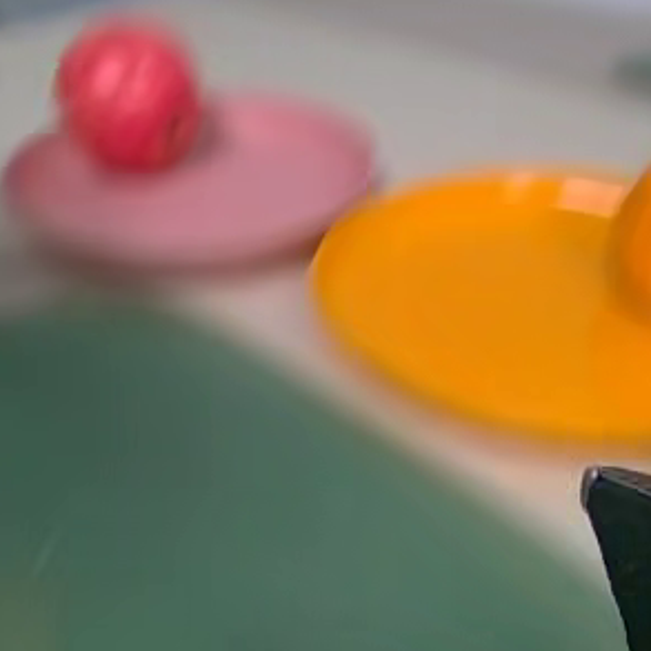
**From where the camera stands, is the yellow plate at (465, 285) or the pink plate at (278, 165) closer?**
The yellow plate

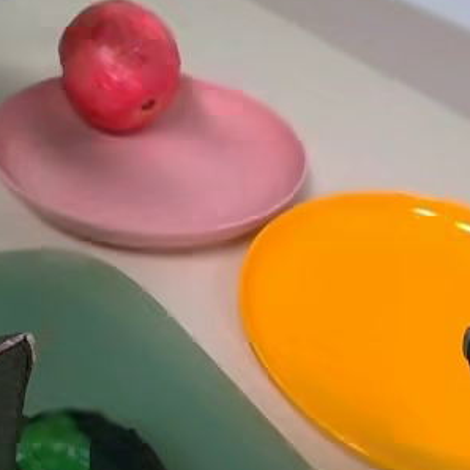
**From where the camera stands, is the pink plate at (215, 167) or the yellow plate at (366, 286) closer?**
The yellow plate

